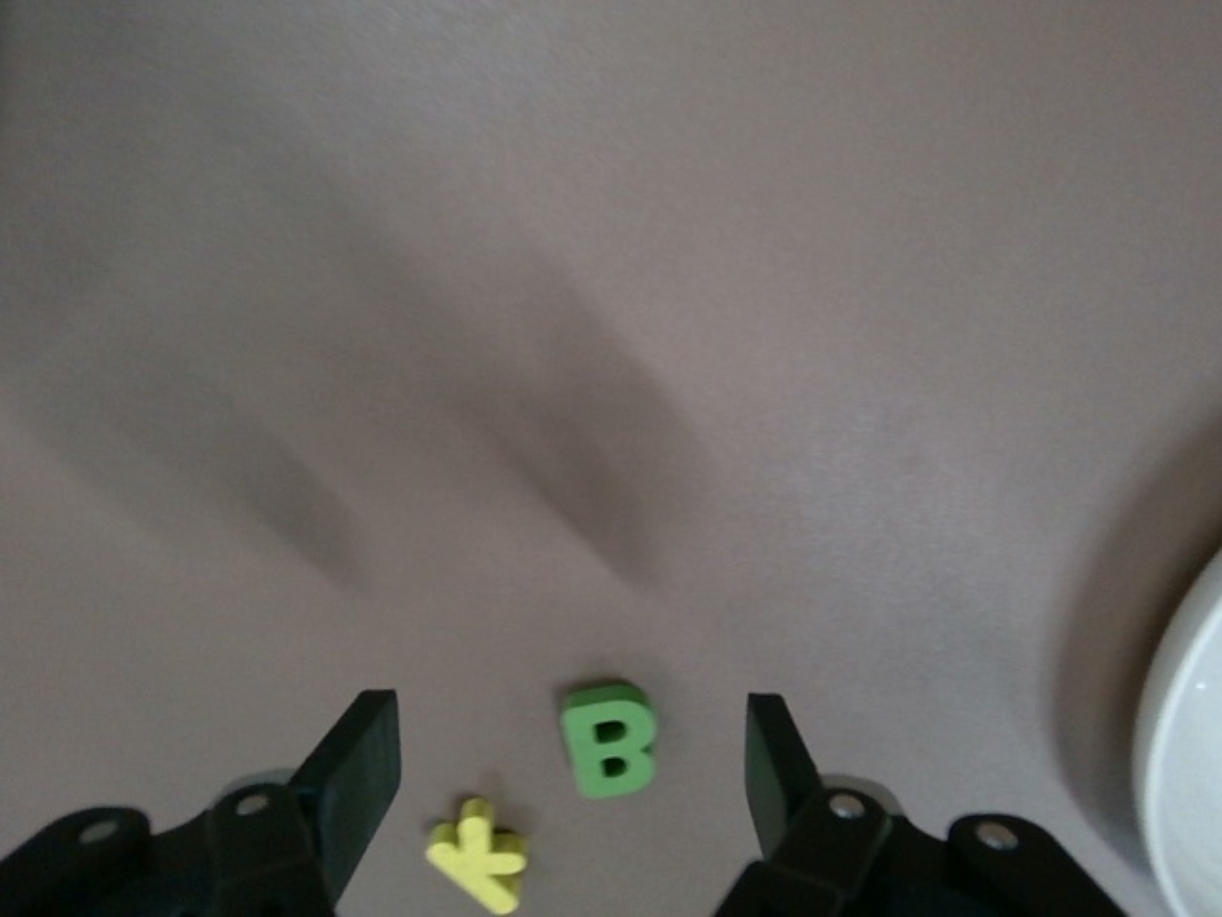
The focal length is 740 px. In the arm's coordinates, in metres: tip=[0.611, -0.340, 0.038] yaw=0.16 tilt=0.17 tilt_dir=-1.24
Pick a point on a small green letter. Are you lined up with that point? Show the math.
Small green letter: at (608, 725)
Going straight down, the gripper lands at: (575, 649)
Offset right in the image ≈ 0.009 m
Offset up in the image ≈ -0.024 m
Image right, in the arm's axes = (cos(yaw), sin(yaw)) = (cos(0.16), sin(0.16)) = (0.987, 0.159)
Image up, in the arm's axes = (-sin(yaw), cos(yaw)) = (-0.159, 0.987)
Move = offset right * image right + offset up * image up = 0.009 * (0.987, 0.159) + (-0.024) * (-0.159, 0.987) = (0.013, -0.022) m
Target = tip + move = (0.611, -0.340) + (0.013, -0.022) = (0.624, -0.362) m
Length of the move = sqrt(0.013^2 + (-0.022)^2) = 0.026 m
Lined up (within 0.02 m)? 0.026 >= 0.02, so no
